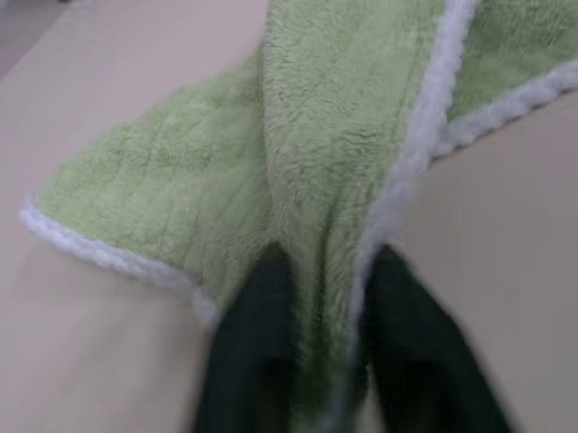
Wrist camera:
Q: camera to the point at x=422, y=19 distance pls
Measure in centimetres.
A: 10.6 cm.
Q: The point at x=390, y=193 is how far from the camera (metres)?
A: That's 0.081 m.
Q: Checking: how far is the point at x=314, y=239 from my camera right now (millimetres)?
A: I'd estimate 78 mm.
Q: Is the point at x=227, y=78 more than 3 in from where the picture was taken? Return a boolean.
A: true
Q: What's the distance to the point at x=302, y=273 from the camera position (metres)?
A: Roughly 0.075 m.
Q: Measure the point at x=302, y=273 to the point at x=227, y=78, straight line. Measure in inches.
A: Best guess: 5.0 in.
